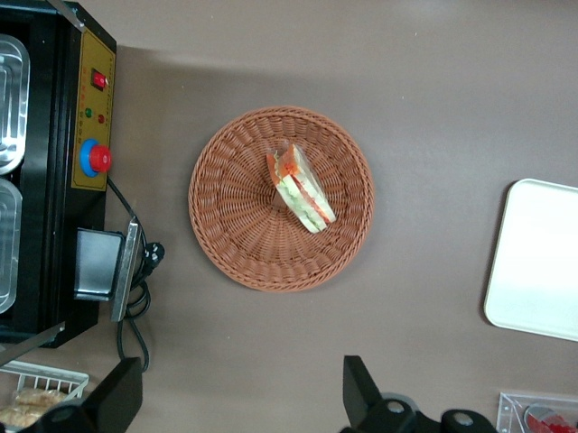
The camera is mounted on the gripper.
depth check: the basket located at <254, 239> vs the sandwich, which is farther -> the basket
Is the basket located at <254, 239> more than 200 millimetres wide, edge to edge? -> yes
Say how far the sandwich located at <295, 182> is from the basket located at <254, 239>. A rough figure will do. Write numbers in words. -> one hundred fifty-four millimetres
